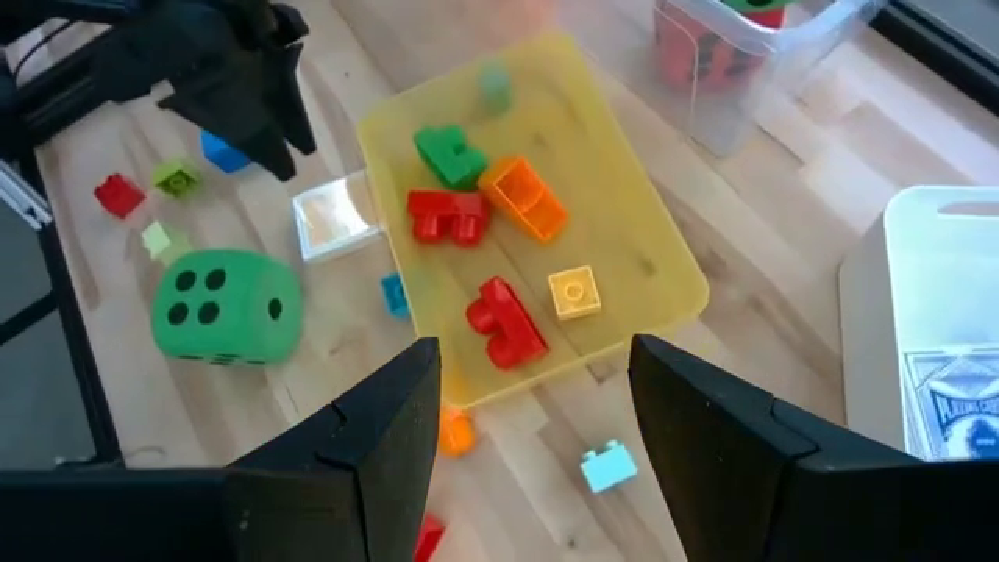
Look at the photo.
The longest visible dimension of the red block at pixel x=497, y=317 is 63 mm.
